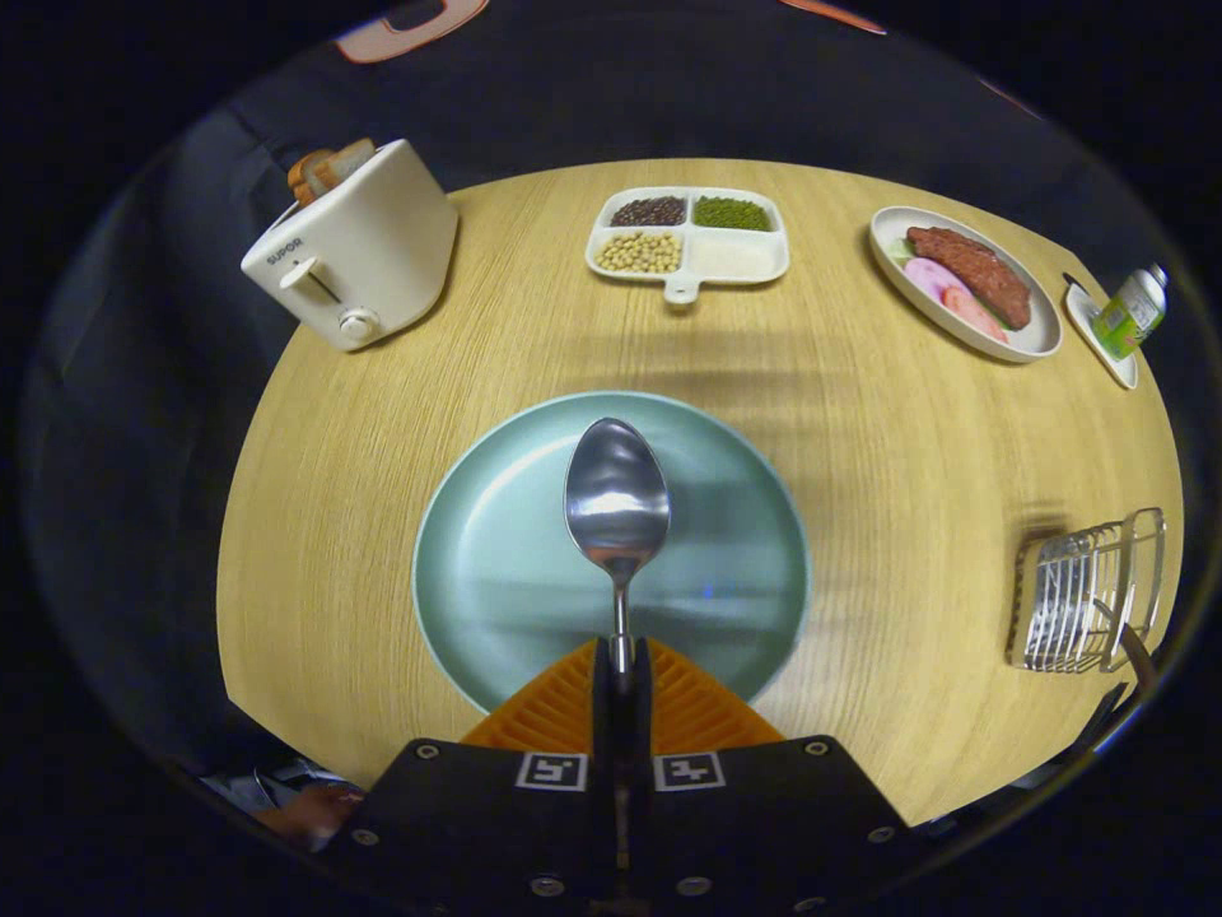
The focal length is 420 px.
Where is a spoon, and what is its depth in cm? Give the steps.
Position in the image: (616, 494)
Edges: (586, 555), (667, 528)
Size in the image = sqrt((667 - 586)^2 + (555 - 528)^2) = 85 px
Real size ≈ 3.3 cm
Distance from the camera = focal length * real size / size in the image = 420 * 3.3 / 85 = 16.3 cm
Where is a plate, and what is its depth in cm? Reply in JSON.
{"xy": [514, 596], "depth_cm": 22.7}
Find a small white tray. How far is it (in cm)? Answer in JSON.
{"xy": [712, 243], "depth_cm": 29.2}
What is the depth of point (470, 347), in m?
0.312
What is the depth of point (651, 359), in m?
0.278
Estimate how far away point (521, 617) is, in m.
0.222
